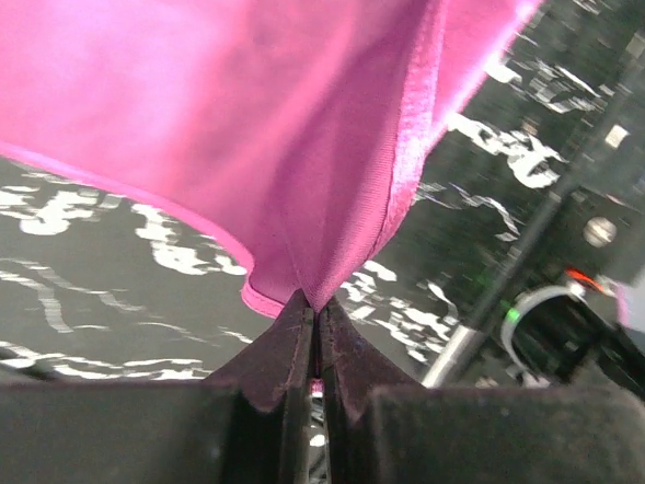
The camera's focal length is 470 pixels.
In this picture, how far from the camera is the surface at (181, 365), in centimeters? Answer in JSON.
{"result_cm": 31.7}

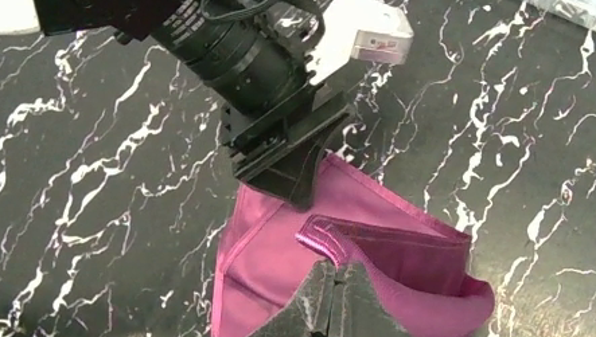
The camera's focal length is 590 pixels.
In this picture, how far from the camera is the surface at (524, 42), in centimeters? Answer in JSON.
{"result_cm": 51.0}

